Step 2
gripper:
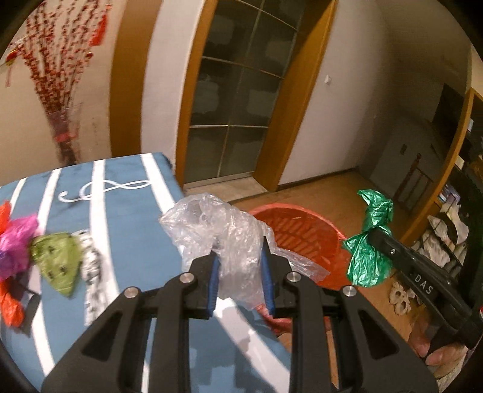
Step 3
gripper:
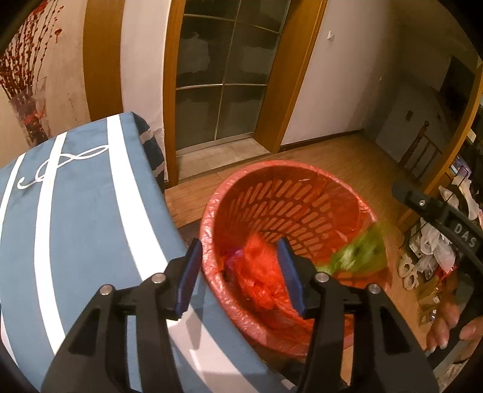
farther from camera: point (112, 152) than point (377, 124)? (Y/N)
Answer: N
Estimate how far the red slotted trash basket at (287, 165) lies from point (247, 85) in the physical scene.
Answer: Approx. 1.324 m
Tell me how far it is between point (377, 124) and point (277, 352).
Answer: Approx. 4.238 m
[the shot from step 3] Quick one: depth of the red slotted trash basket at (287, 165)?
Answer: Approx. 0.293 m
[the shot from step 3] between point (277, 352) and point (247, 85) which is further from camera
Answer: Point (247, 85)
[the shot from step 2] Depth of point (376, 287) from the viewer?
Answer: Approx. 1.127 m
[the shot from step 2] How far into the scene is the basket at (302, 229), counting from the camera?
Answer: Approx. 0.435 m
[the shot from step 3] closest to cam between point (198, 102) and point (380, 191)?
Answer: Point (198, 102)
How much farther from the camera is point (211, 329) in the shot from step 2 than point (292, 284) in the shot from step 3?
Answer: 0.089 m
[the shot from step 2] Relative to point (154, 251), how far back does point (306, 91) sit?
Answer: Approx. 1.007 m
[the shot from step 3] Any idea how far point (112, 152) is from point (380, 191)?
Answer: Approx. 2.373 m
